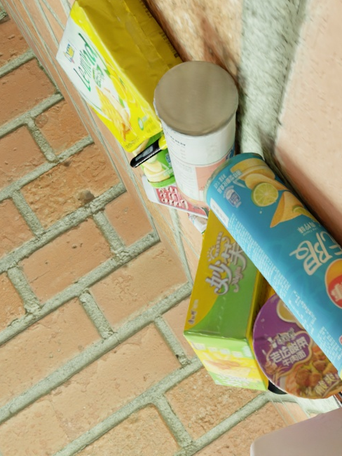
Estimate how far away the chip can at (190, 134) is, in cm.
64.1
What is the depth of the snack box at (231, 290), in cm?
74.9
